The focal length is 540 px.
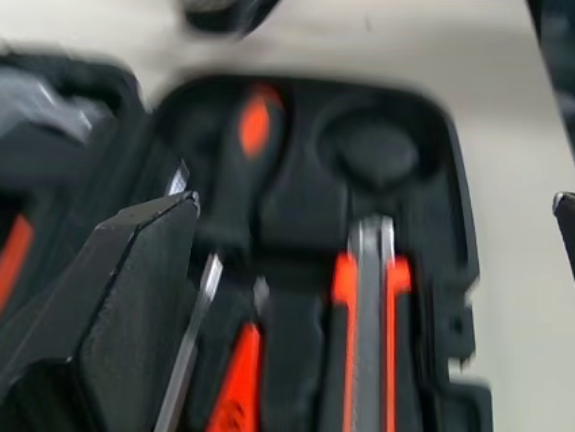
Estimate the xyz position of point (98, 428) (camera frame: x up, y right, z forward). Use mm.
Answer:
(-25, -22, 67)

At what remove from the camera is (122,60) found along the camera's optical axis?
29.0cm

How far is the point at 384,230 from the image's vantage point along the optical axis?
0.216 metres

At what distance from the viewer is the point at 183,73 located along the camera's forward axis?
0.284 metres

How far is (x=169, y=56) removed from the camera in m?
0.292

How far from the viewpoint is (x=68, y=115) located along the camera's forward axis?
25.0cm

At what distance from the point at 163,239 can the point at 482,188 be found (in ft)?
0.633

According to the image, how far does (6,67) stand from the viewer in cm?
26.2

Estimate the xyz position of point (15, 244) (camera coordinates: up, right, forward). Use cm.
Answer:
(-1.1, -10.5, 21.7)

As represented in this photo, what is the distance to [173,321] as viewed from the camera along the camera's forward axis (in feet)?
0.305

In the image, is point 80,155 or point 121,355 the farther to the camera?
point 80,155

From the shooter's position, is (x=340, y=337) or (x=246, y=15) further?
(x=246, y=15)

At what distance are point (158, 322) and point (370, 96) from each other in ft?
0.623

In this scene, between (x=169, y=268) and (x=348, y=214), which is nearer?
(x=169, y=268)

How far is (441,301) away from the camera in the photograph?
0.617ft

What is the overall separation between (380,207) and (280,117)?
66mm

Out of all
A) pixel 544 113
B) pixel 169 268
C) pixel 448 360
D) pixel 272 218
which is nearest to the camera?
pixel 169 268

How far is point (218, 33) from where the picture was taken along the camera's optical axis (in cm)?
27.3

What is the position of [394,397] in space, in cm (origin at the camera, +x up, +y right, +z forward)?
(-6.0, 3.6, 17.7)

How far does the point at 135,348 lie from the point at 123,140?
18.0cm

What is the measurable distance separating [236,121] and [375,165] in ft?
0.222

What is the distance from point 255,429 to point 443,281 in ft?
0.269

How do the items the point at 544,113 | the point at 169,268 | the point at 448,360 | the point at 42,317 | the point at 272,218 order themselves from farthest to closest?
the point at 544,113, the point at 272,218, the point at 448,360, the point at 169,268, the point at 42,317
